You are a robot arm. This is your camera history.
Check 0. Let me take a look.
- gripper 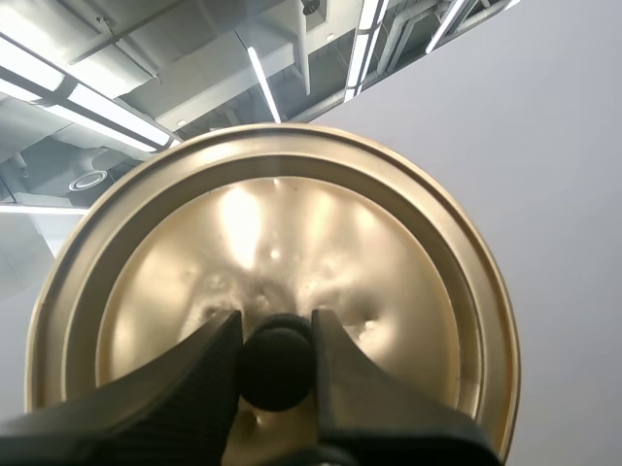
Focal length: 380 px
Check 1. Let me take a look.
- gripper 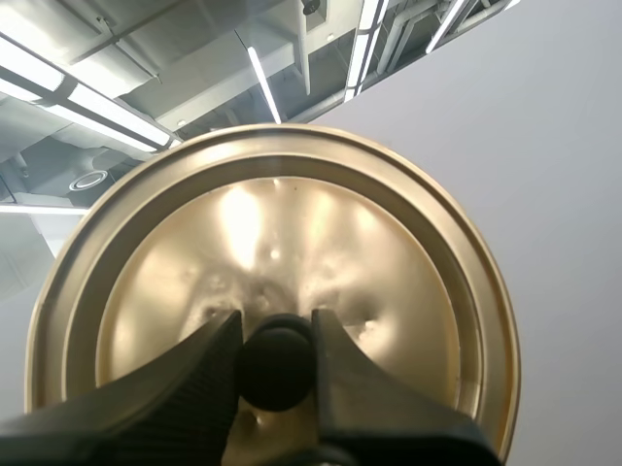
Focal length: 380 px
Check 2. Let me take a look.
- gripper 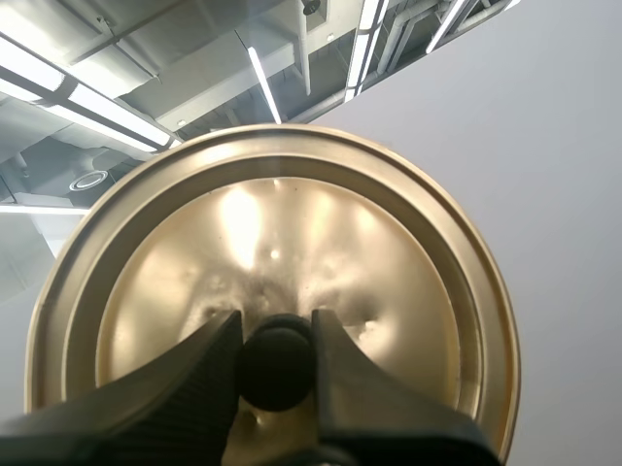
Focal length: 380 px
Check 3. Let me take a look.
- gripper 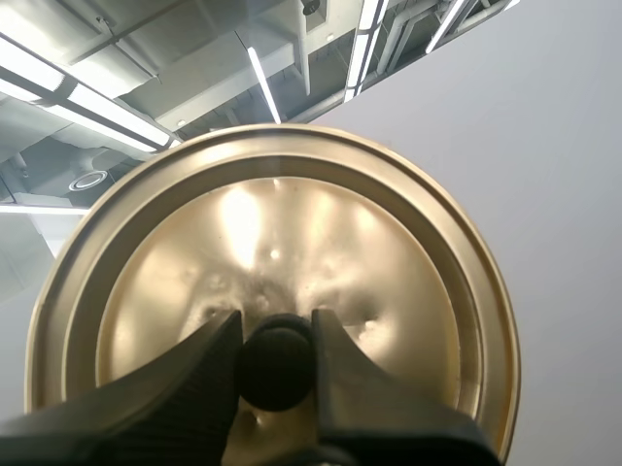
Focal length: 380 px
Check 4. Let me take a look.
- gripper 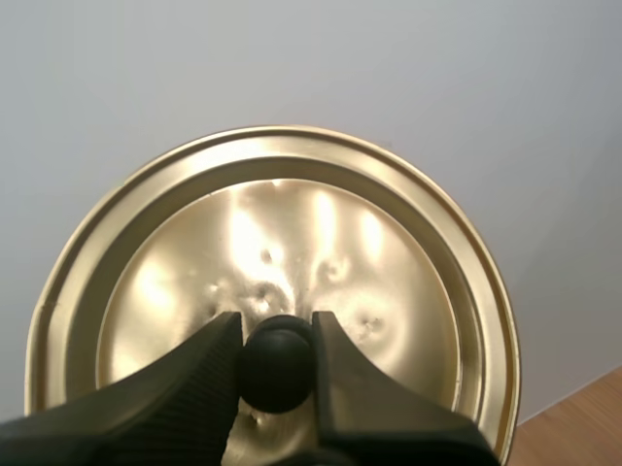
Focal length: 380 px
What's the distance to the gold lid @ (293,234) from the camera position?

The depth is 0.15 m.

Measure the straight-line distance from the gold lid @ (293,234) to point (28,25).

About 0.28 m, straight-line.

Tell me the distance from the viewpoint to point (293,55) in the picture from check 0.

Roughly 3.54 m from the viewpoint.

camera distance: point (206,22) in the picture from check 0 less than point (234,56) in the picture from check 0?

yes

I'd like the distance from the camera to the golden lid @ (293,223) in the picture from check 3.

Its depth is about 0.15 m.

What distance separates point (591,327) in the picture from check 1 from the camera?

I'd estimate 0.40 m.

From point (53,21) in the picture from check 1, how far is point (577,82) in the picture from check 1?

About 2.95 m, straight-line.

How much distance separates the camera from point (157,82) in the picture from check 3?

The camera is 3.21 m from point (157,82) in the picture from check 3.

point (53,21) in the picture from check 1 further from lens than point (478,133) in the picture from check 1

yes

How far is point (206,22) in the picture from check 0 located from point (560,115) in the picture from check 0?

Estimated: 2.95 m.

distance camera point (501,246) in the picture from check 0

About 0.39 m from the camera.

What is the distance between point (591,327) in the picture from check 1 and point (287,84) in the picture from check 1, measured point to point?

Somewhere around 4.03 m.

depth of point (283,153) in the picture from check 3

0.14 m from the camera.

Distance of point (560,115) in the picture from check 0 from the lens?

That's 0.39 m.

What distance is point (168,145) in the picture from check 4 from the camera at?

Around 0.32 m.

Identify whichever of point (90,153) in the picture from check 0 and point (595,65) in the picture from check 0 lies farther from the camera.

I'd go with point (90,153) in the picture from check 0.

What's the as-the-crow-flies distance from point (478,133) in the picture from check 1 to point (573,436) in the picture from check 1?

About 0.34 m apart.

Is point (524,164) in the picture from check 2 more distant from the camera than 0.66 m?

no

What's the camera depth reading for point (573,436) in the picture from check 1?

It's about 0.40 m away.

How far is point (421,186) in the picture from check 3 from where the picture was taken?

0.14 m or so.

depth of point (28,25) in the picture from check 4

Looks like 0.27 m.

